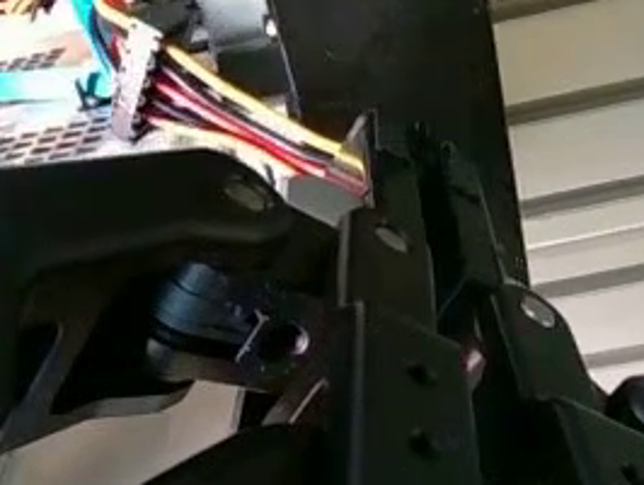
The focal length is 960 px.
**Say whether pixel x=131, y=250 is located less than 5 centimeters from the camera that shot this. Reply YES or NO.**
NO

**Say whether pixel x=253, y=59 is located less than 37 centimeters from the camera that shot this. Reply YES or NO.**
YES

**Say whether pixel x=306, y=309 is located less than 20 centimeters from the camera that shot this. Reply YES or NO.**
YES

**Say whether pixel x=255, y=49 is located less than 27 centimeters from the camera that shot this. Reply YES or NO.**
YES

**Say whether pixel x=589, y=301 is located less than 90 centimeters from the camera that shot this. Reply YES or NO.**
YES

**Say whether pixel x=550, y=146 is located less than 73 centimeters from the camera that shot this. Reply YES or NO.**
YES

